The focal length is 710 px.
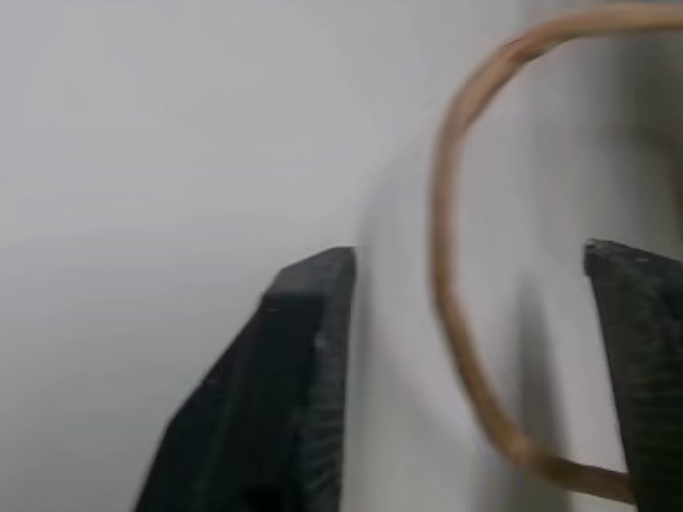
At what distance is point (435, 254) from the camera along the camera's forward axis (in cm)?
11.1

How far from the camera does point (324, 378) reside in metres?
0.075

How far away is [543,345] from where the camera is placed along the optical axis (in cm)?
11.3

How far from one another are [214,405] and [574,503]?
66 mm

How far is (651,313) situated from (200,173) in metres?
0.067

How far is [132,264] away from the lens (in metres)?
0.100

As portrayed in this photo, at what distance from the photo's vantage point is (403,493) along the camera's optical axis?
10.0cm

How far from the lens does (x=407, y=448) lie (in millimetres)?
101

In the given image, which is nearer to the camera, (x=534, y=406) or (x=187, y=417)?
(x=187, y=417)

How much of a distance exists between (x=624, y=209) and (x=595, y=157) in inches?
0.46

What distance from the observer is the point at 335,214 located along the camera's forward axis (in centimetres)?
10.9

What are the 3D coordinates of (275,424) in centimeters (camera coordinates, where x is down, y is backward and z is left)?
(1.5, -6.6, 0.6)

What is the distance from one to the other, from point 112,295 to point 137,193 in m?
0.016

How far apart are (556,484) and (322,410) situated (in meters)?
0.051

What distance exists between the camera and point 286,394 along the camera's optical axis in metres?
0.068

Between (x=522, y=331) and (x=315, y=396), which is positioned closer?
(x=315, y=396)

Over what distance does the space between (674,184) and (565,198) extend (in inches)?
1.23

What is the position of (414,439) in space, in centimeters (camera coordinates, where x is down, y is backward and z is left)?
(2.6, -10.2, -1.1)

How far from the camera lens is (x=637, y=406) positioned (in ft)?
0.260

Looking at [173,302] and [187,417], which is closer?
[187,417]

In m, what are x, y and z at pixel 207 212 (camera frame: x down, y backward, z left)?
(-0.007, -0.106, 0.020)
